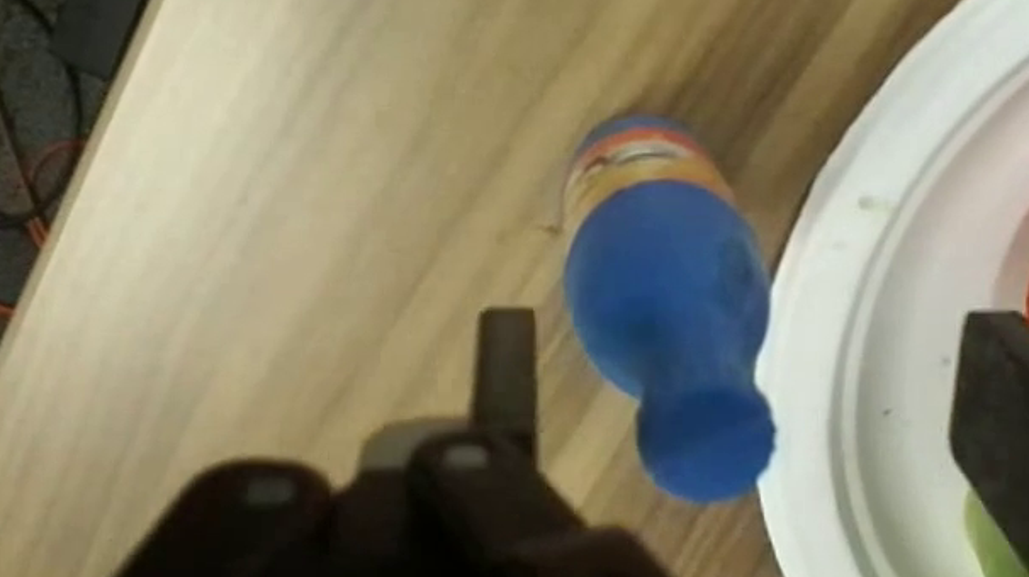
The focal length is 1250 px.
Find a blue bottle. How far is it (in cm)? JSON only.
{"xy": [666, 275], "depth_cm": 18.0}
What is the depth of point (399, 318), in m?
0.268
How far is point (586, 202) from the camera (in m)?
0.214
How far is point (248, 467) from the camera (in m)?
0.116
